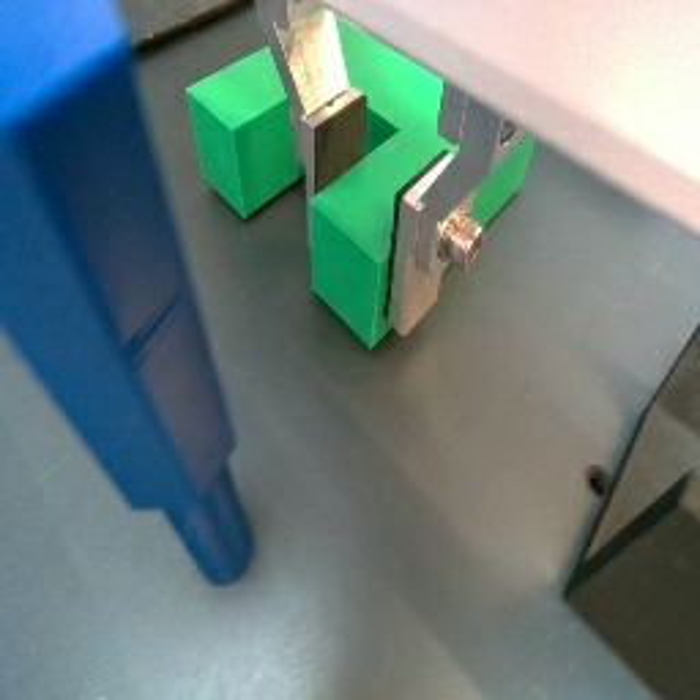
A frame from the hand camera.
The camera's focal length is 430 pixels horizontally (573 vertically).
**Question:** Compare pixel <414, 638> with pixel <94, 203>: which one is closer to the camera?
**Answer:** Pixel <94, 203>.

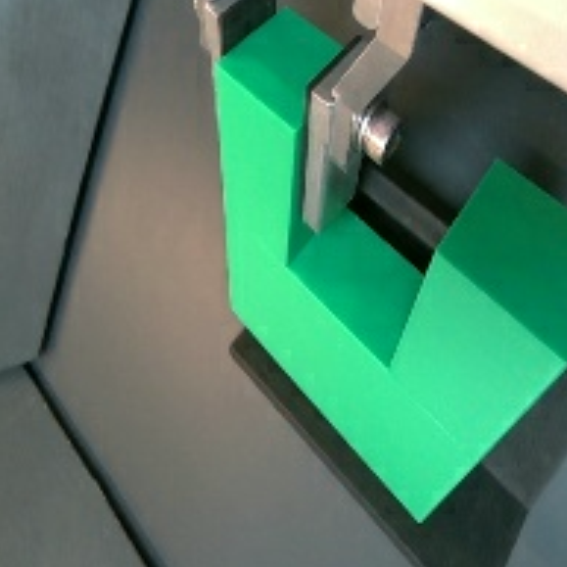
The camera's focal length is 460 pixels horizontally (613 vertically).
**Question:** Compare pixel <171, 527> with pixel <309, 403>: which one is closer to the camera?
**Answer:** Pixel <309, 403>.

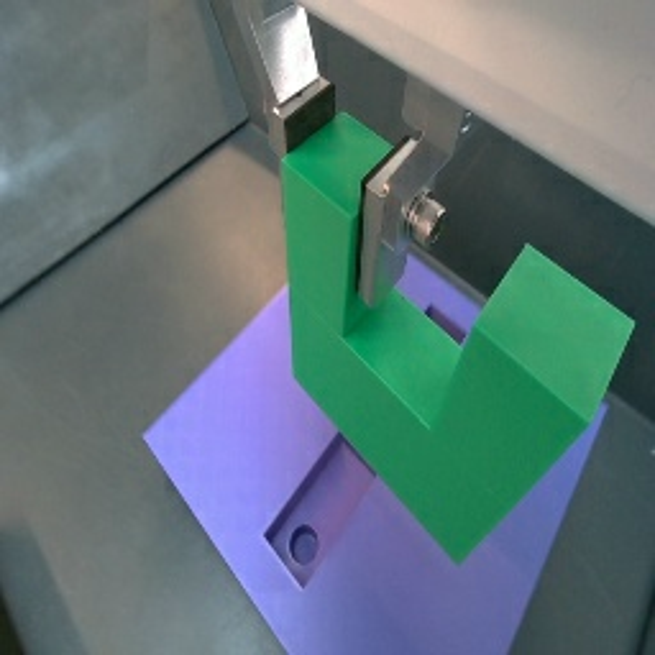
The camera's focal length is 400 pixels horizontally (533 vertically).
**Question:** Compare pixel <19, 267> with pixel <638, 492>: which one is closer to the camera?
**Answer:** Pixel <638, 492>.

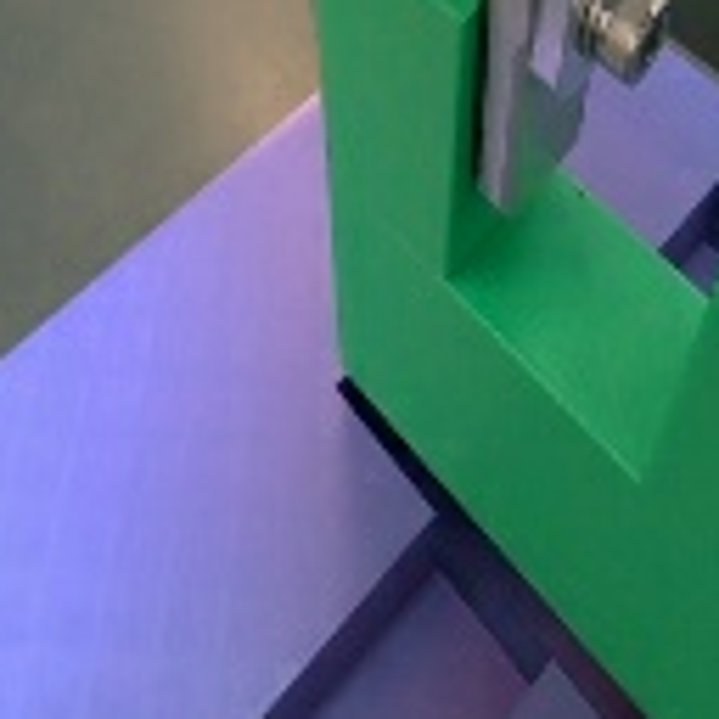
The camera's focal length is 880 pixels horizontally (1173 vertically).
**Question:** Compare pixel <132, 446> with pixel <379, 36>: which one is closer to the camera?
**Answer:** Pixel <379, 36>.

